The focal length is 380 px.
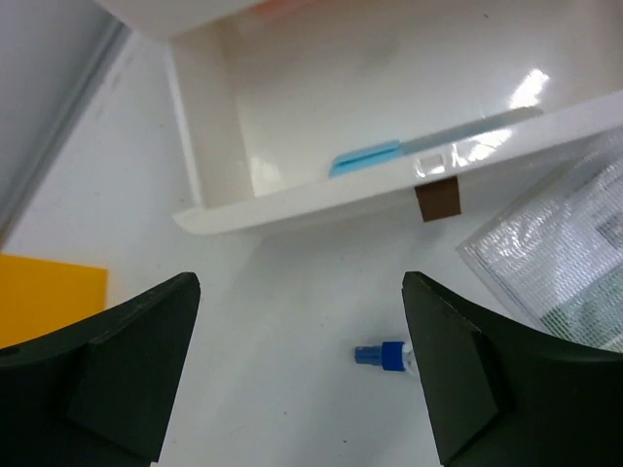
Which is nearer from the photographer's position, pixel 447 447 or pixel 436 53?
pixel 447 447

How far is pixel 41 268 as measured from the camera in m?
0.416

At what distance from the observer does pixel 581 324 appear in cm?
26.8

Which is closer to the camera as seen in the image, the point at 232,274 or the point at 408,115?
the point at 408,115

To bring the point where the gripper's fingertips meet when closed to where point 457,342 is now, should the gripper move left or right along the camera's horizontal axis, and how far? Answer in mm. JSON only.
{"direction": "right", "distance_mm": 42}

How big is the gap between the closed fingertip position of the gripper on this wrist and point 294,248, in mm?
188

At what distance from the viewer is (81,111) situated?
16.53 inches

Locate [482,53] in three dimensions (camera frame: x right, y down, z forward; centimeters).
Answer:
(9.8, -10.8, 21.9)

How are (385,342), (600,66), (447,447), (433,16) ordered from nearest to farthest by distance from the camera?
(447,447), (600,66), (433,16), (385,342)

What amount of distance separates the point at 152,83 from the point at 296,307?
0.896 feet

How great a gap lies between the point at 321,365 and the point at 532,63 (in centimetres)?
26.4

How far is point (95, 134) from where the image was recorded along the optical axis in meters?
0.409

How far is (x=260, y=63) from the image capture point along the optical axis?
0.262 m

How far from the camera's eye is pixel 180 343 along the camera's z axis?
13.0 cm

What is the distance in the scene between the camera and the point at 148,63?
39.1 centimetres

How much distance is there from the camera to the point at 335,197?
0.178 metres

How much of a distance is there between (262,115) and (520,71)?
16.0 centimetres

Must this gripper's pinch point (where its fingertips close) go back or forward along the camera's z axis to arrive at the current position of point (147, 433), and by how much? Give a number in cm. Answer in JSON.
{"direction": "back", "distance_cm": 4.5}

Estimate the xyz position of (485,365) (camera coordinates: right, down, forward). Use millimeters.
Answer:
(36, 26, 79)

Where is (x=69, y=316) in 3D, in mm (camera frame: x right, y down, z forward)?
(-260, 83, 400)

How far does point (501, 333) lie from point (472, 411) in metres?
0.019

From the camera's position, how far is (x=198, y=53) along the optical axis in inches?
9.04

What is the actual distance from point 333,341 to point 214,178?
0.178 meters

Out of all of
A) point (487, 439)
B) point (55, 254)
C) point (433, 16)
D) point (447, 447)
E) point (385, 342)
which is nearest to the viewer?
point (487, 439)

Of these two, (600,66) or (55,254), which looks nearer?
(600,66)

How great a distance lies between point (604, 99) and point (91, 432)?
197 millimetres

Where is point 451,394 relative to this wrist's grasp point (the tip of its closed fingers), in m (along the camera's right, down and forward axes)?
(0.042, 0.025, -0.050)
